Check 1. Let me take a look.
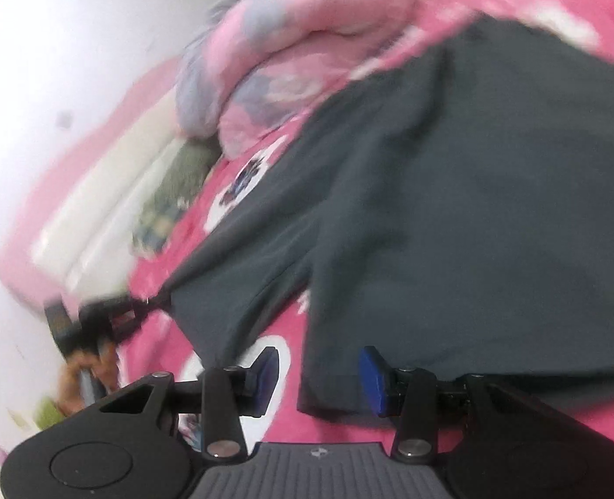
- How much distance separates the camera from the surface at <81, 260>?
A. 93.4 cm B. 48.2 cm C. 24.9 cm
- A
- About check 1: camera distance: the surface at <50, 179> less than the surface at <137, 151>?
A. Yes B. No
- A
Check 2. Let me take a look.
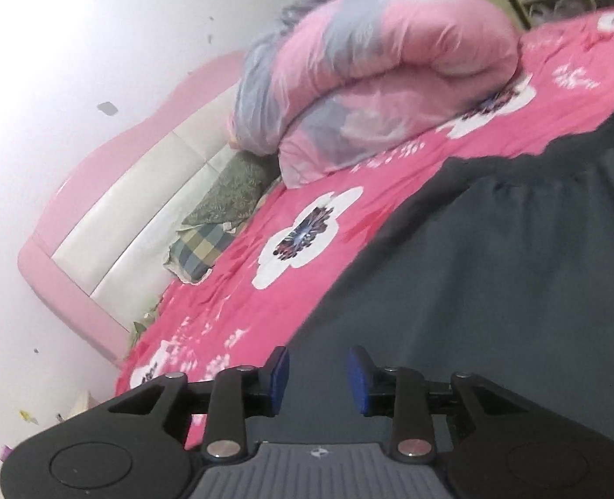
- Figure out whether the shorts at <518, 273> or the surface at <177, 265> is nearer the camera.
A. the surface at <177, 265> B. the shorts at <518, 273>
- B
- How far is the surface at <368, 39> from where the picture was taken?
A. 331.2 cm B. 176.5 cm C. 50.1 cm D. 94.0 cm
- C
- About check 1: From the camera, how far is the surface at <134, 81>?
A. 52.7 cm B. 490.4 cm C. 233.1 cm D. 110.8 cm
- D
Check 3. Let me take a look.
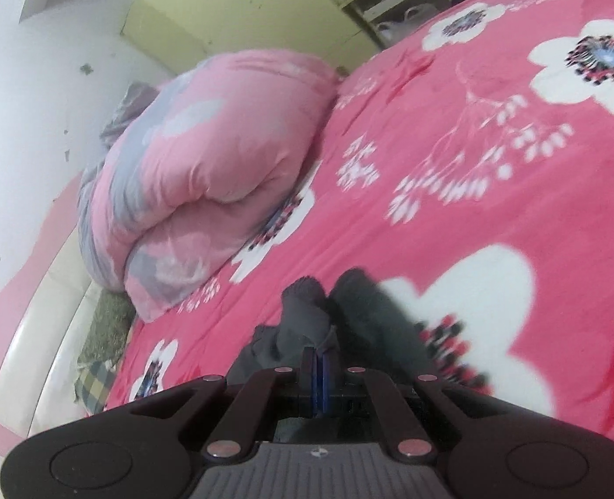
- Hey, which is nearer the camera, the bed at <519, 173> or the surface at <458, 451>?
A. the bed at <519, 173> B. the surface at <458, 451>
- B
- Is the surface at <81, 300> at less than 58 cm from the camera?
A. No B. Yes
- A
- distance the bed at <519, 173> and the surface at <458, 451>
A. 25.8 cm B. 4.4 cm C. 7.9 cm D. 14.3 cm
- A
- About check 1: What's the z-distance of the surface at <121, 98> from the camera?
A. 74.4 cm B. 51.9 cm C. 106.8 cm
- C
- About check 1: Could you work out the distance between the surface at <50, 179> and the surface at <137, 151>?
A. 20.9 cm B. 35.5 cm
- B
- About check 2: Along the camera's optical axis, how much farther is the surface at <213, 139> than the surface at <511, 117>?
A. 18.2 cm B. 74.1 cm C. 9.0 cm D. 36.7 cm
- B
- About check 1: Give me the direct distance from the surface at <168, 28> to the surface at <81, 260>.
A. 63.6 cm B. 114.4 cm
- B
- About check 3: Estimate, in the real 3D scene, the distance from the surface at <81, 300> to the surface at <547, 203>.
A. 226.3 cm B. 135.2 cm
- B
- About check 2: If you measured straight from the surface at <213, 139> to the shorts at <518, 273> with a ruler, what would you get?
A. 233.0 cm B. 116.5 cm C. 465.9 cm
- B
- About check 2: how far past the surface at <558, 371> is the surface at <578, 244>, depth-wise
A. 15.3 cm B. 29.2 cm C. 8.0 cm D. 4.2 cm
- D
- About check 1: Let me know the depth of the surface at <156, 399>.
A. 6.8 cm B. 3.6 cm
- A
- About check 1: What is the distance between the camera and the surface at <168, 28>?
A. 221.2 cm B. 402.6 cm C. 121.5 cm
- C
